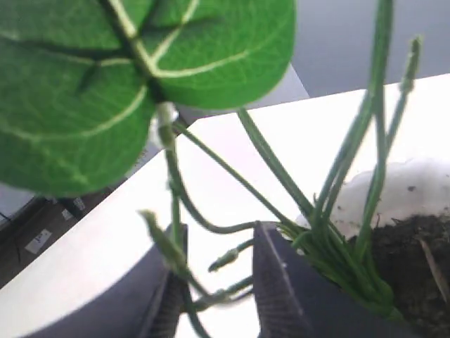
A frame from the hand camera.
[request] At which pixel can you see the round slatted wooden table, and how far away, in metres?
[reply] No round slatted wooden table visible
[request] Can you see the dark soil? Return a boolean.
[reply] True
